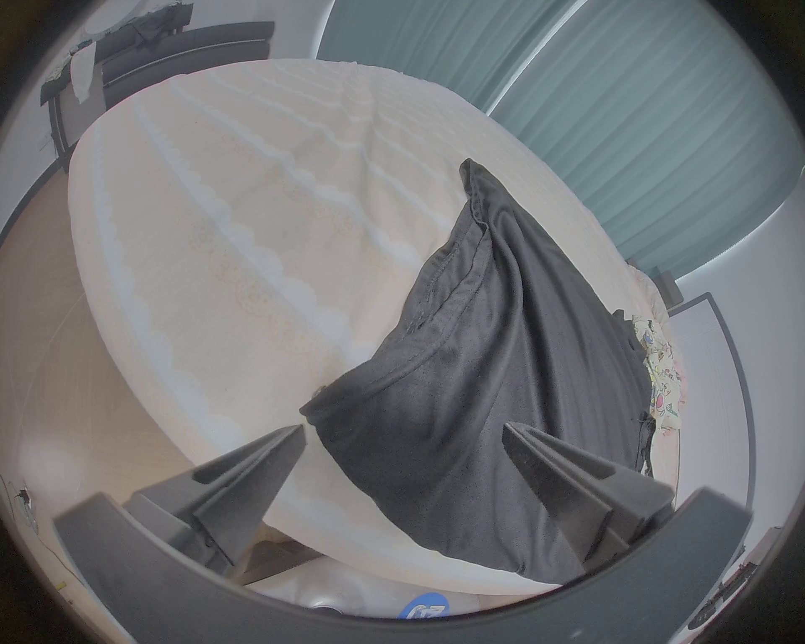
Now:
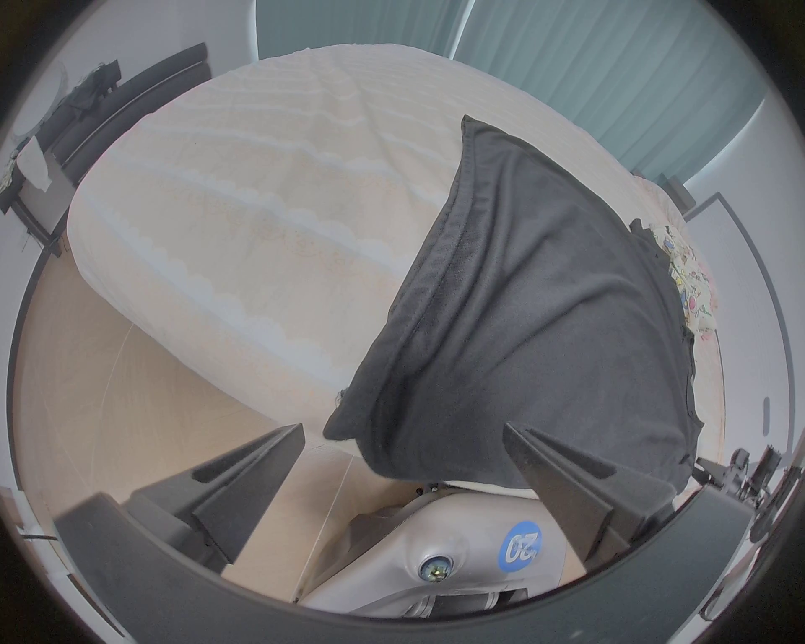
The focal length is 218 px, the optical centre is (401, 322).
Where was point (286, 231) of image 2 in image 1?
[217, 246]
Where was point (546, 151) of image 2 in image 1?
[546, 225]
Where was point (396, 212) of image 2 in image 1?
[339, 256]
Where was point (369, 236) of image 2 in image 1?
[297, 276]
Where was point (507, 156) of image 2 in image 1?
[499, 221]
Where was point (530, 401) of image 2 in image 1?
[426, 512]
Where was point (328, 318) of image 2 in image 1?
[217, 358]
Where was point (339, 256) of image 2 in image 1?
[254, 291]
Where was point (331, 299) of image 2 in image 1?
[227, 338]
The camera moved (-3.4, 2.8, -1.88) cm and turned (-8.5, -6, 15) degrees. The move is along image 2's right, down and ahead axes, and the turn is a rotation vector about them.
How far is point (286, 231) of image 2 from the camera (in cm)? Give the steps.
Same point in image 1: (217, 246)
Lens distortion: too large to triangulate
Estimated depth: about 12.7 cm
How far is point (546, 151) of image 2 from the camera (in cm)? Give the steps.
Same point in image 1: (546, 225)
Lens distortion: too large to triangulate
Estimated depth: about 29.3 cm
